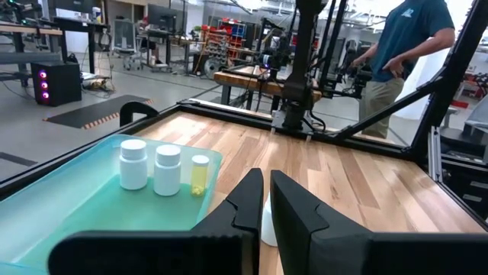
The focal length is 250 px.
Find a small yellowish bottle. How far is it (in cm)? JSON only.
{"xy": [200, 160], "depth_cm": 38.1}
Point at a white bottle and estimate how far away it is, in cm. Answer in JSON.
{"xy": [133, 157], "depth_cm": 36.5}
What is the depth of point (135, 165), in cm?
37.0
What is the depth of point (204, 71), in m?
5.430
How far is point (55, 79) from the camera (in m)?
2.929
